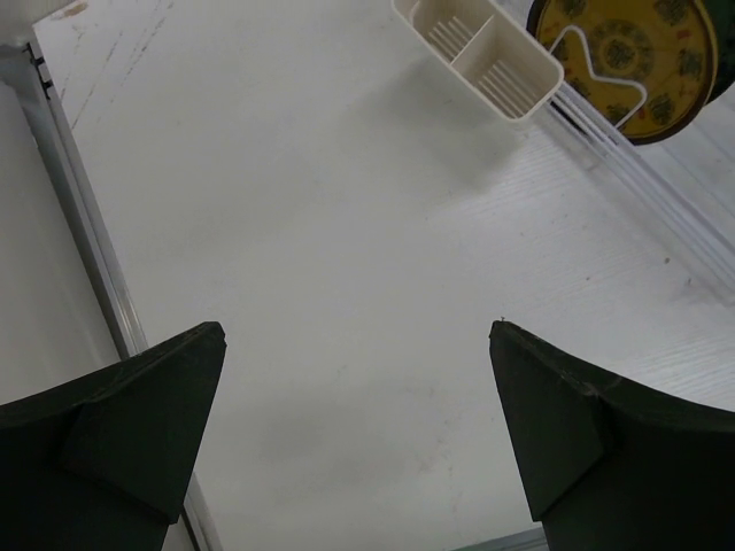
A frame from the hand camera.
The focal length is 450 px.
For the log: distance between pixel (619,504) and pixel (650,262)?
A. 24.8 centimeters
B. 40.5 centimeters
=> B.
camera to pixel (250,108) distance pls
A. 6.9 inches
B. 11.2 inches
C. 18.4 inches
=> C.
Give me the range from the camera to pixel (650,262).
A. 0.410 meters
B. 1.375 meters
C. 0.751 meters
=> A.
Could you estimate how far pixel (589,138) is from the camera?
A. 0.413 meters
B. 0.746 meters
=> A.
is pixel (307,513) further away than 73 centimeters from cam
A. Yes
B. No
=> B.
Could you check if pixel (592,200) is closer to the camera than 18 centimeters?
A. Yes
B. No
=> B.
